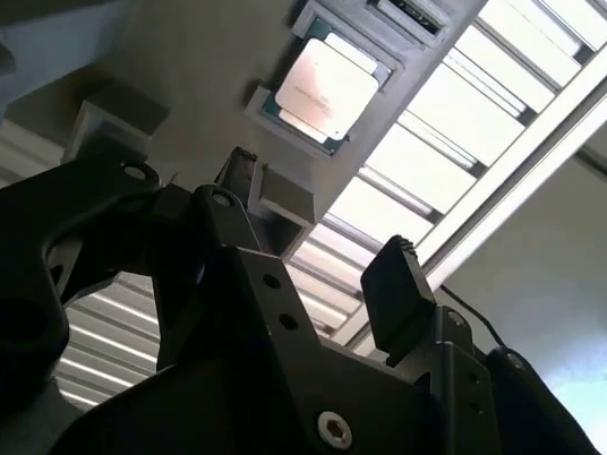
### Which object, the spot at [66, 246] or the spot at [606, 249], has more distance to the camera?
spot at [606, 249]

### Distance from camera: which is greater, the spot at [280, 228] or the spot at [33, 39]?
spot at [280, 228]

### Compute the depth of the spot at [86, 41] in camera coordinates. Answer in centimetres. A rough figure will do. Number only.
18

